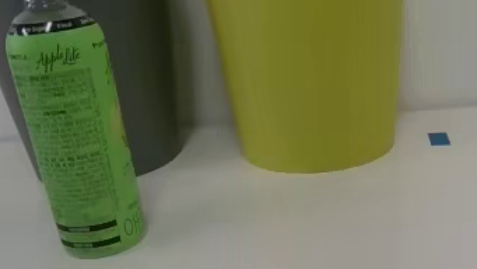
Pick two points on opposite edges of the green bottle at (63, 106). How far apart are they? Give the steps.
Physical size: about 6.2 cm
Endpoints: (24, 116), (116, 93)
Apparent size = sqrt((116 - 24)^2 + (116 - 93)^2) = 95 px
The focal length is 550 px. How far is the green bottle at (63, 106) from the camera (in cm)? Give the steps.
Distance = focal length * physical size / apparent size = 550 * 6.2 / 95 = 35.9 cm
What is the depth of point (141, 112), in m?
0.53
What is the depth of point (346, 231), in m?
0.40
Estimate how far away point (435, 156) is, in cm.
52.0
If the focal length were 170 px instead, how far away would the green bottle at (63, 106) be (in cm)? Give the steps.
Distance = focal length * physical size / apparent size = 170 * 6.2 / 95 = 11.1 cm
